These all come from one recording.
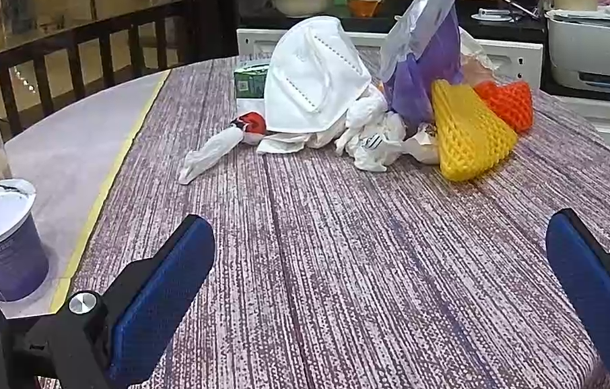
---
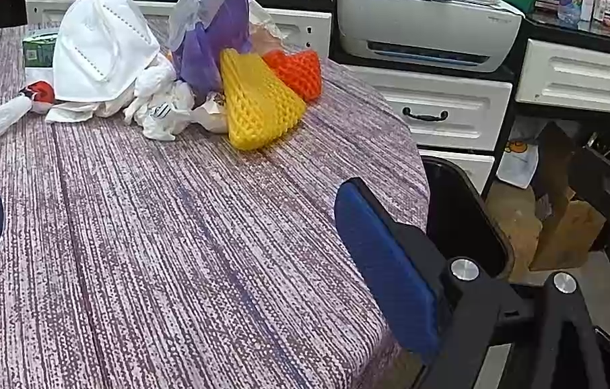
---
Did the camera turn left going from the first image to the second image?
No
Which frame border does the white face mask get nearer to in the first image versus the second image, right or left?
Right
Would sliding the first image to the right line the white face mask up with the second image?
No
